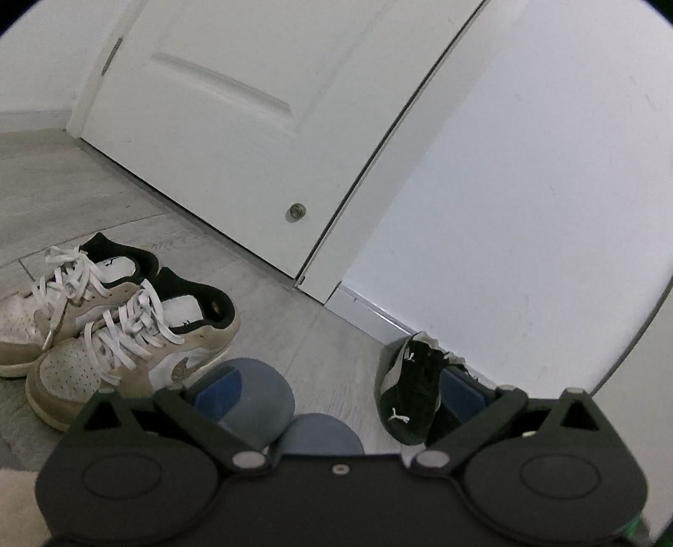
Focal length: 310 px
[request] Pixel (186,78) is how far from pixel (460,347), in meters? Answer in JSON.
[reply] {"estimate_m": 0.885}
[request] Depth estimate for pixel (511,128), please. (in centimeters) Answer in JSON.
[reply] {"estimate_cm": 48.8}
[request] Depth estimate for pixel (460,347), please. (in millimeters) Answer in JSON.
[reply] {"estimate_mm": 662}
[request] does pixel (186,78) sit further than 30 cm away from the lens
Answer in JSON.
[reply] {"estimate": true}
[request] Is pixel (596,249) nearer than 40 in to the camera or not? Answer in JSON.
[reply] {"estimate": true}
